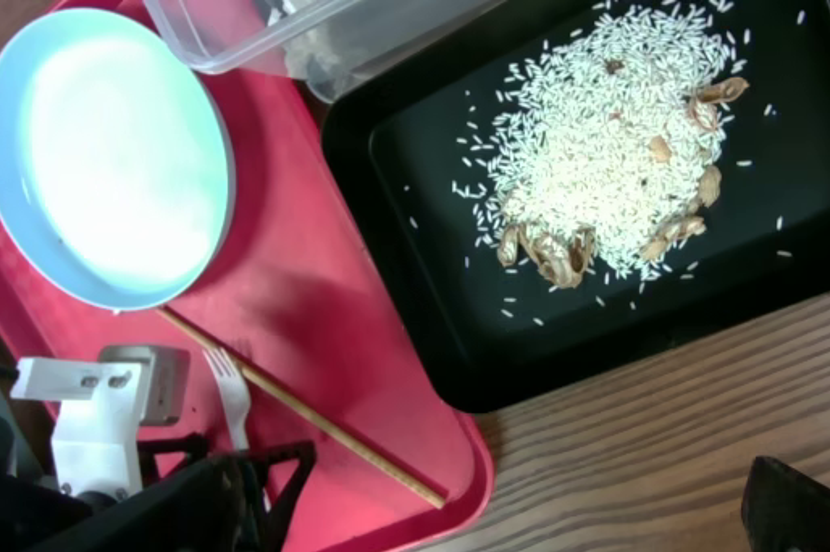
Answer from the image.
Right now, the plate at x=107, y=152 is 378 mm from the gripper tips.
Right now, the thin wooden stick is 333 mm from the gripper tips.
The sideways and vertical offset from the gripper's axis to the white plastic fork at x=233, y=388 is 180 mm left and 140 mm down.
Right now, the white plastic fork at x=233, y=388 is 320 mm from the gripper tips.
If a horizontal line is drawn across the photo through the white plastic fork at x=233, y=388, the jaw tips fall below it.
